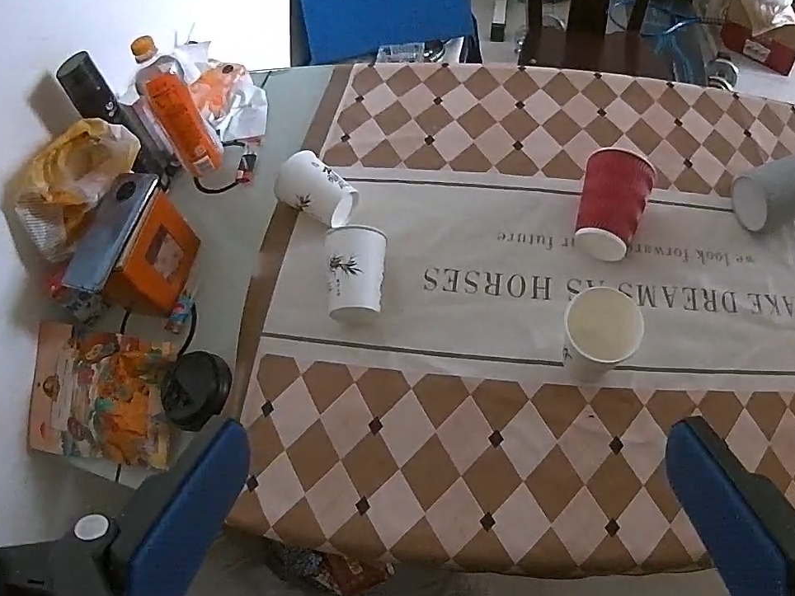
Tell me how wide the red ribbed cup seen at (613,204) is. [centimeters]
7.4 centimeters.
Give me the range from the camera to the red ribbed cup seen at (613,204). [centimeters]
53.2 centimeters.
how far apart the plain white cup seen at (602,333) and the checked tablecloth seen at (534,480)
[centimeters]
15.5 centimeters.
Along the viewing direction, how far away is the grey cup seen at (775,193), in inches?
20.5 inches.
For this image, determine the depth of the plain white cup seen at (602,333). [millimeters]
438 millimeters.
